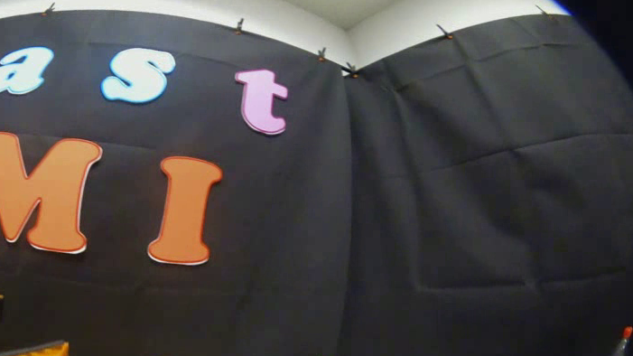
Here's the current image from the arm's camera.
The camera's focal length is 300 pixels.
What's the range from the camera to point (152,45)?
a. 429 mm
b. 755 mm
b
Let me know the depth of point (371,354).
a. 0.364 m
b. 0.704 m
b
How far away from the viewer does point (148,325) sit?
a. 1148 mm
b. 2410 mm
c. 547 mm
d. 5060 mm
c
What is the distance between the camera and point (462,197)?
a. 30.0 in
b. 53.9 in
a
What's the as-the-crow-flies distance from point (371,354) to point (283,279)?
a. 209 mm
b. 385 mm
b
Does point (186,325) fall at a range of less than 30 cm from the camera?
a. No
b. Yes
a
